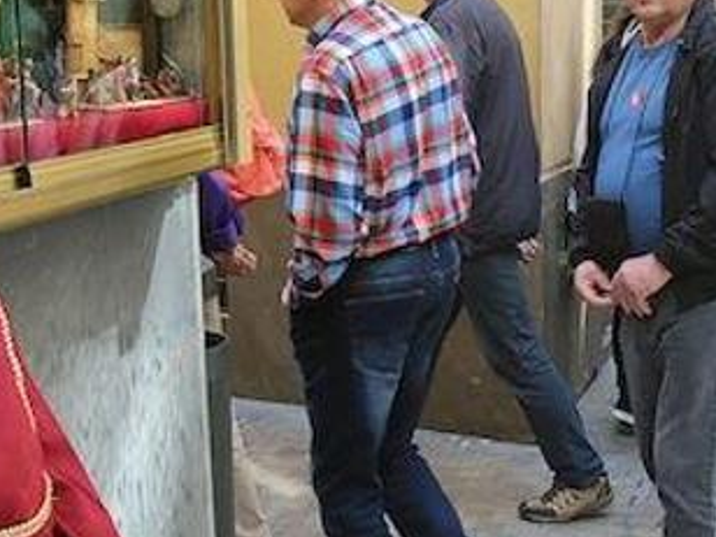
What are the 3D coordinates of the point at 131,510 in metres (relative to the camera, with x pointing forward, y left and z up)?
(2.81, 0.38, -0.41)

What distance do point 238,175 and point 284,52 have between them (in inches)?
73.9

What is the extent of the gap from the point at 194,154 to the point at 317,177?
117cm

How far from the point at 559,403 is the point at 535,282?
1353 mm

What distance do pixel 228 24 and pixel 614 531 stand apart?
3.21m

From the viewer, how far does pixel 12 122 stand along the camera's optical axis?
234cm

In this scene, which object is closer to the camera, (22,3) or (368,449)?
(22,3)

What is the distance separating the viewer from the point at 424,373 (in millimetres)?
4298

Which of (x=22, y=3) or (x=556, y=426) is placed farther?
(x=556, y=426)

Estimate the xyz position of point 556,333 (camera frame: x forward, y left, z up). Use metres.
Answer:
(7.20, -0.89, -0.29)

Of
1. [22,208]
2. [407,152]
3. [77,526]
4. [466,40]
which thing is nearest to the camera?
[77,526]

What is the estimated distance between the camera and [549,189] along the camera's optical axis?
7.13m

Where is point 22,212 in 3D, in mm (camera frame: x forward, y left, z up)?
(2235, 443, 74)

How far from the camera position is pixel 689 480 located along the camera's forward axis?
14.0 feet

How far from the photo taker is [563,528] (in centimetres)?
573

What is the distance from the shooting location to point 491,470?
21.3ft

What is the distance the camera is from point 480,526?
19.0 ft

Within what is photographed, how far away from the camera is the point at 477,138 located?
5.84 m

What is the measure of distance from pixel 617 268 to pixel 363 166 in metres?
0.77

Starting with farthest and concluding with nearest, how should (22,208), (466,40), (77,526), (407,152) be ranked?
(466,40) → (407,152) → (22,208) → (77,526)

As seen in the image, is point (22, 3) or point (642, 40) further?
point (642, 40)

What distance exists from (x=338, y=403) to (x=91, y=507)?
2342mm

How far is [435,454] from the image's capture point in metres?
6.74
